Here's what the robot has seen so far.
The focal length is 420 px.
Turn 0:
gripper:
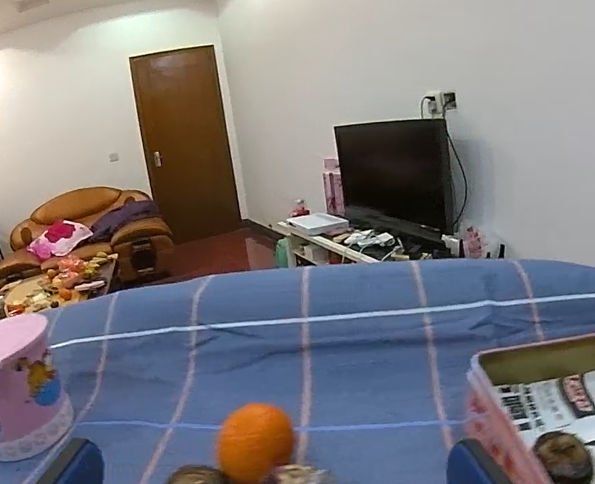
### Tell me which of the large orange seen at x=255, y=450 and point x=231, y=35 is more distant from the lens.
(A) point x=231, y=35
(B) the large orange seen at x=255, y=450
A

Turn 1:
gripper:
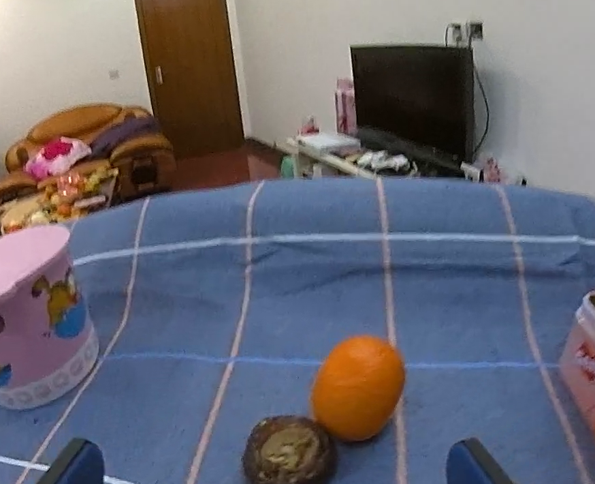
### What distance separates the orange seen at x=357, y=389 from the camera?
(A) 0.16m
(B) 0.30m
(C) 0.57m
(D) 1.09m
A

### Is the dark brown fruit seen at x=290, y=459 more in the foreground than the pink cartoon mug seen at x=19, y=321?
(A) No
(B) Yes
B

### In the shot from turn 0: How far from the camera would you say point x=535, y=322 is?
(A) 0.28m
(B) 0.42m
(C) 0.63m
A

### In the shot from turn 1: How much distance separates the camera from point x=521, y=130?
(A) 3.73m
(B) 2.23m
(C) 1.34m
C

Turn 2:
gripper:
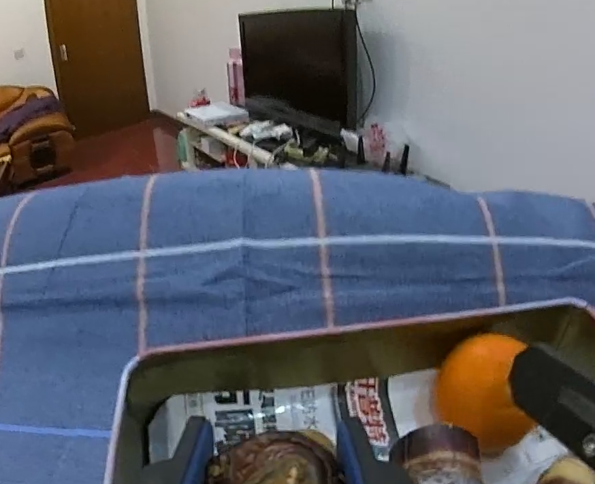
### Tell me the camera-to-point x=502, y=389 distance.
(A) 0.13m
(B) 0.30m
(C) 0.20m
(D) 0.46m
A

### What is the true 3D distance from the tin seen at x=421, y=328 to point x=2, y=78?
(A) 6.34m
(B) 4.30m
B

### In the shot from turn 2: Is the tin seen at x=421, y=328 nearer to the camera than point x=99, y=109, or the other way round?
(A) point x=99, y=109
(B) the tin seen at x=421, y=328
B

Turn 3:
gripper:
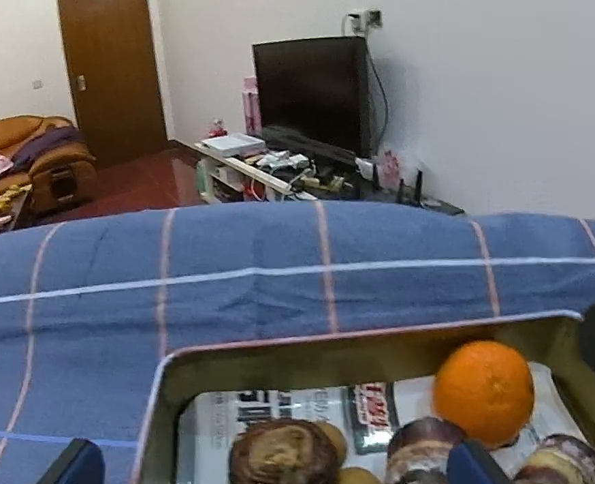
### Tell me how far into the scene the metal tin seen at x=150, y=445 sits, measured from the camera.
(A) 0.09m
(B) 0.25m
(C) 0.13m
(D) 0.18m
C

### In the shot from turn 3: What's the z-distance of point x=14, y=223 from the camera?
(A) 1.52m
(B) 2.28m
A

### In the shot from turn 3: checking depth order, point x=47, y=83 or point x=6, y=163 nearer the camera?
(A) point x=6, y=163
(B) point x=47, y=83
A

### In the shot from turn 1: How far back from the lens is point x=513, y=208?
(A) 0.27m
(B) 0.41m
A

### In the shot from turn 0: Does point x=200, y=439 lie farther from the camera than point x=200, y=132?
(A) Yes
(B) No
B

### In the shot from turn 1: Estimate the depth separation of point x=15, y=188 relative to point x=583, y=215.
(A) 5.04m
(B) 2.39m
B

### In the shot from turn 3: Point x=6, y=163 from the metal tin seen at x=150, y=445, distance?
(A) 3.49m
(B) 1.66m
A

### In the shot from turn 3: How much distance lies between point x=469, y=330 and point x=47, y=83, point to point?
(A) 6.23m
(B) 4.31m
B

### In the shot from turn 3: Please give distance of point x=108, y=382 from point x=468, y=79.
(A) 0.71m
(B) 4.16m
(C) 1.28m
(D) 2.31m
C

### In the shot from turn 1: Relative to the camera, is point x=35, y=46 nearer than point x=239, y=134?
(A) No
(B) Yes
B

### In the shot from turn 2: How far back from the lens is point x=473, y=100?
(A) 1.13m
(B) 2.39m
A

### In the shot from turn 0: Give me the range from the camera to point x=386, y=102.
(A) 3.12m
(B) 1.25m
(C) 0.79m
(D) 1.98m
D

